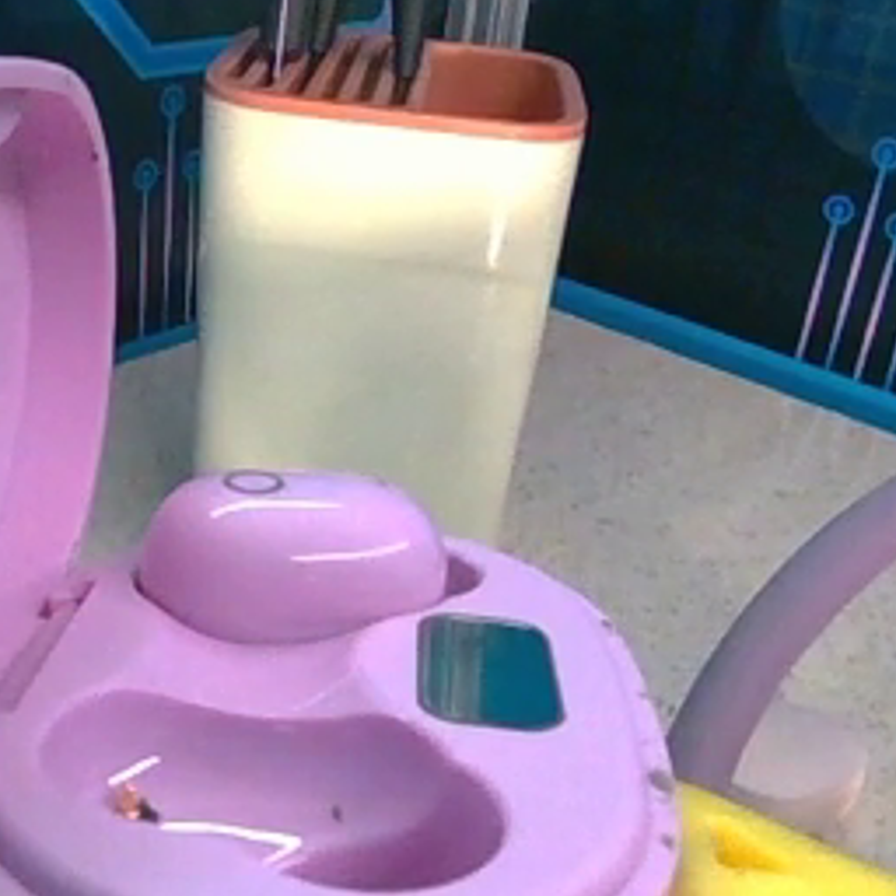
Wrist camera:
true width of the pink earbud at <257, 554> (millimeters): 11
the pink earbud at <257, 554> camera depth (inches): 3
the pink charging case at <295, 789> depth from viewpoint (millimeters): 74
